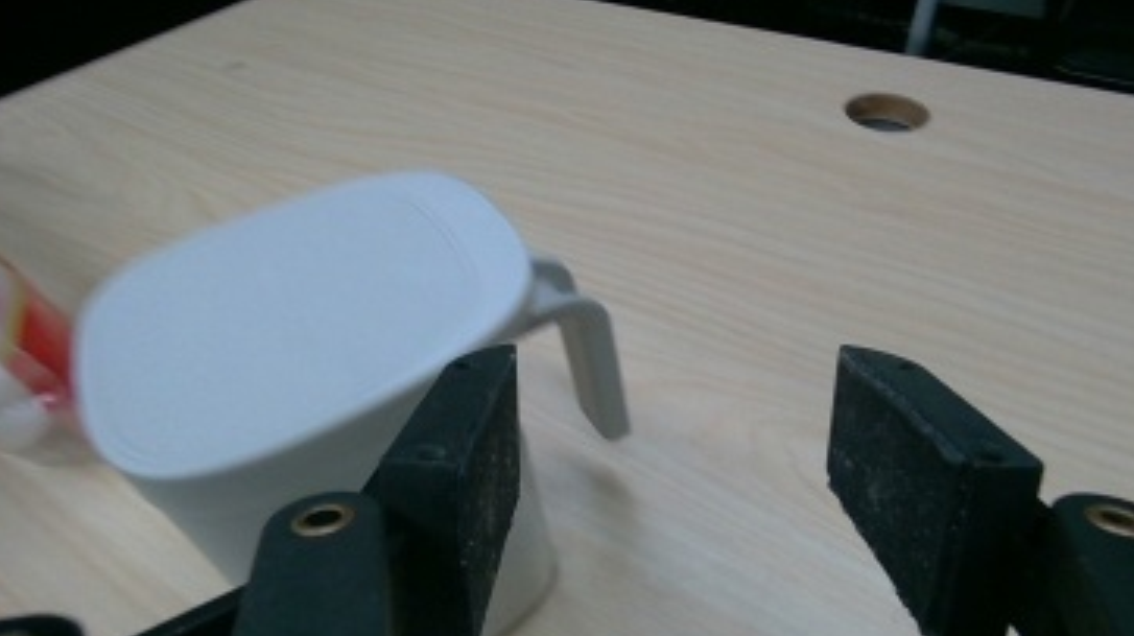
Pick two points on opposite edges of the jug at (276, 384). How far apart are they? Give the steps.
Real size: about 10.1 cm
Edges: (97, 453), (565, 274)
Size in the image = sqrt((565 - 97)^2 + (453 - 274)^2) = 501 px
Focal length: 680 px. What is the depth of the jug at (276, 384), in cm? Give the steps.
Distance = focal length * real size / size in the image = 680 * 10.1 / 501 = 13.7 cm
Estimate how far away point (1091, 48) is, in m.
0.91
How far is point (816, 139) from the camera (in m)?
0.39
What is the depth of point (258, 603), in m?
0.06
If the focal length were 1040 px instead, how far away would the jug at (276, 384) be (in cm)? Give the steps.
Distance = focal length * real size / size in the image = 1040 * 10.1 / 501 = 21.0 cm
